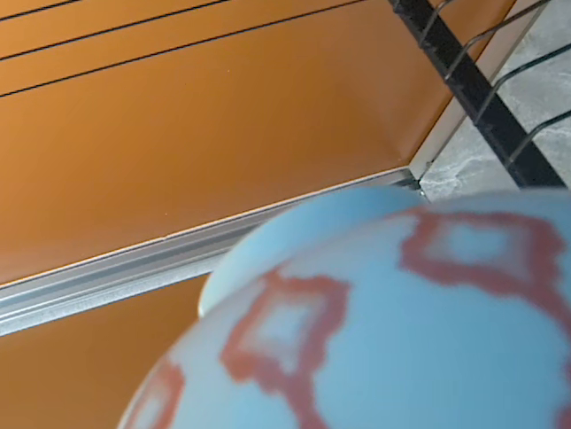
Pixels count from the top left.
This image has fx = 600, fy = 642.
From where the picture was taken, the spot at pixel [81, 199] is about 23.2 inches away.
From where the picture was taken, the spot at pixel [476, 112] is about 12.0 inches away.
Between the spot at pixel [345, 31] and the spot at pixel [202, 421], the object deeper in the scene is the spot at pixel [345, 31].
